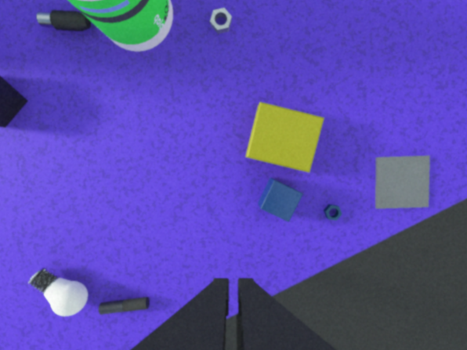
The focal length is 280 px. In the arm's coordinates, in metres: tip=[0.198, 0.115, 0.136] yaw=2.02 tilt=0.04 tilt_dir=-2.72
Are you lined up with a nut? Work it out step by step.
Nut: pixel (335, 215)
Where the gripper would land: (233, 226)
Error right in the picture ≈ 0.093 m
Error up in the picture ≈ 0.011 m
Picture right, in the arm's axes = (cos(yaw), sin(yaw)) = (cos(2.02), sin(2.02)) = (-0.434, 0.901)
Picture up, in the arm's axes = (-sin(yaw), cos(yaw)) = (-0.901, -0.434)
Move = error right × picture right + error up × picture up = 0.093 × (-0.434, 0.901) + 0.011 × (-0.901, -0.434) = (-0.050, 0.079) m
Goal = tip + move = (0.198, 0.115) + (-0.050, 0.079) = (0.148, 0.194) m
Length of the move = √((-0.050)² + 0.079²) = 0.093 m
Lined up (within 0.02 m)? 0.093 ≥ 0.02, so no
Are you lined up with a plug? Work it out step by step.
Plug: pixel (63, 20)
Where the gripper would land: (233, 226)
Error right in the picture ≈ -0.138 m
Error up in the picture ≈ 0.174 m
Picture right, in the arm's axes = (cos(yaw), sin(yaw)) = (cos(2.02), sin(2.02)) = (-0.434, 0.901)
Picture up, in the arm's axes = (-sin(yaw), cos(yaw)) = (-0.901, -0.434)
Move = error right × picture right + error up × picture up = -0.138 × (-0.434, 0.901) + 0.174 × (-0.901, -0.434) = (-0.097, -0.200) m
Goal = tip + move = (0.198, 0.115) + (-0.097, -0.200) = (0.101, -0.085) m
Length of the move = √((-0.097)² + (-0.200)²) = 0.222 m
Lined up (within 0.02 m)? 0.222 ≥ 0.02, so no
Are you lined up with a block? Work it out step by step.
Block: pixel (280, 200)
Where the gripper would land: (233, 226)
Error right in the picture ≈ 0.038 m
Error up in the picture ≈ 0.029 m
Picture right, in the arm's axes = (cos(yaw), sin(yaw)) = (cos(2.02), sin(2.02)) = (-0.434, 0.901)
Picture up, in the arm's axes = (-sin(yaw), cos(yaw)) = (-0.901, -0.434)
Move = error right × picture right + error up × picture up = 0.038 × (-0.434, 0.901) + 0.029 × (-0.901, -0.434) = (-0.043, 0.022) m
Goal = tip + move = (0.198, 0.115) + (-0.043, 0.022) = (0.155, 0.137) m
Length of the move = √((-0.043)² + 0.022²) = 0.048 m
Lined up (within 0.02 m)? 0.048 ≥ 0.02, so no
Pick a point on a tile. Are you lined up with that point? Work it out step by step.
Tile: pixel (402, 182)
Where the gripper would land: (233, 226)
Error right in the picture ≈ 0.151 m
Error up in the picture ≈ 0.042 m
Picture right, in the arm's axes = (cos(yaw), sin(yaw)) = (cos(2.02), sin(2.02)) = (-0.434, 0.901)
Picture up, in the arm's axes = (-sin(yaw), cos(yaw)) = (-0.901, -0.434)
Move = error right × picture right + error up × picture up = 0.151 × (-0.434, 0.901) + 0.042 × (-0.901, -0.434) = (-0.103, 0.118) m
Goal = tip + move = (0.198, 0.115) + (-0.103, 0.118) = (0.095, 0.233) m
Length of the move = √((-0.103)² + 0.118²) = 0.157 m
Lined up (within 0.02 m)? 0.157 ≥ 0.02, so no
